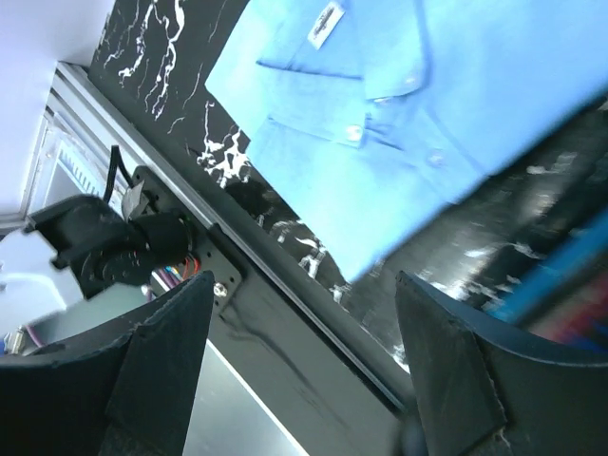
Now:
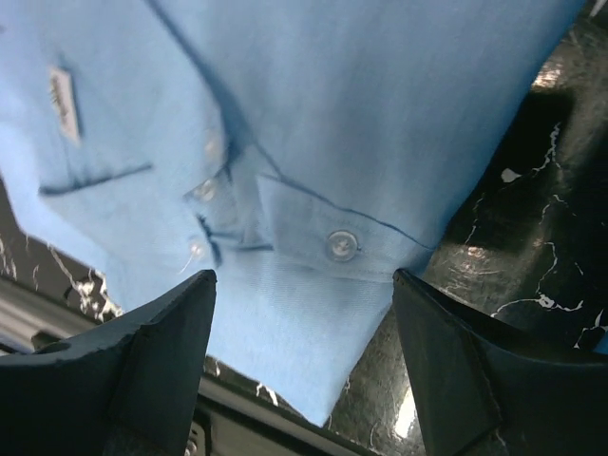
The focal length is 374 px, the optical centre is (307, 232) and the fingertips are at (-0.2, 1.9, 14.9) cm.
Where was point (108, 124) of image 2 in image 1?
[347, 46]
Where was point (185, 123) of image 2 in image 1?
[400, 64]
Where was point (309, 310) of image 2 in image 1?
[395, 191]
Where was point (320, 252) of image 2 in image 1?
[423, 158]
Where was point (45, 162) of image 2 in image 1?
[275, 49]
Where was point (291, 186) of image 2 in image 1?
[431, 117]
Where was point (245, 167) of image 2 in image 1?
[416, 98]
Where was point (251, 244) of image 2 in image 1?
[388, 141]
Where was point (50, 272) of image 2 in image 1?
[192, 125]
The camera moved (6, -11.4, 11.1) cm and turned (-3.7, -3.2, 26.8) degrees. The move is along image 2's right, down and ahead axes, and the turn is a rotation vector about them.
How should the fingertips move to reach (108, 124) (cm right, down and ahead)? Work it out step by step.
Same point in image 1: (347, 46)
Lens distortion: small
Corrected for the turn = (347, 46) rotated by (3.7, 3.2, -26.8) degrees = (272, 13)
Parallax in x = 272 − 108 = 164 px
Pixels from centre = 272 − 307 = -35 px
Depth = (focal length × move right − pixels from centre × move ahead) ÷ parallax = (374 × 6 − (-35) × 11.1) ÷ 164 = (2244 − (-388.5)) ÷ 164 = 2632.5 ÷ 164 = 16.1 cm
Right of the camera = (x − centre x) × depth ÷ focal length = (108 − 307) × 16.1 ÷ 374 = -8.6 cm
Down from the camera = (y − centre y) × depth ÷ focal length = (124 − 232) × 16.1 ÷ 374 = -4.6 cm
From the fingertips = (right, down, depth) − fingertips = (-8.6, -4.6, 16.1) − (-0.2, 1.9, 14.9) = (-8.4, -6.5, 1.2) cm
Is that point where the fingertips would close? no
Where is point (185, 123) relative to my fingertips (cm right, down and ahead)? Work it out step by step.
Same point in image 1: (400, 64)
Lens distortion: small
Corrected for the turn = (400, 64) rotated by (3.7, 3.2, -26.8) degrees = (329, 3)
Parallax in x = 329 − 185 = 144 px
Pixels from centre = 329 − 307 = 22 px
Depth = (focal length × move right − pixels from centre × move ahead) ÷ parallax = (374 × 6 − 22 × 11.1) ÷ 144 = (2244 − 244.2) ÷ 144 = 1999.8 ÷ 144 = 13.9 cm
Right of the camera = (x − centre x) × depth ÷ focal length = (185 − 307) × 13.9 ÷ 374 = -4.5 cm
Down from the camera = (y − centre y) × depth ÷ focal length = (123 − 232) × 13.9 ÷ 374 = -4.1 cm
From the fingertips = (right, down, depth) − fingertips = (-4.5, -4.1, 13.9) − (-0.2, 1.9, 14.9) = (-4.3, -6.0, -1.0) cm
Is that point where the fingertips would close? no
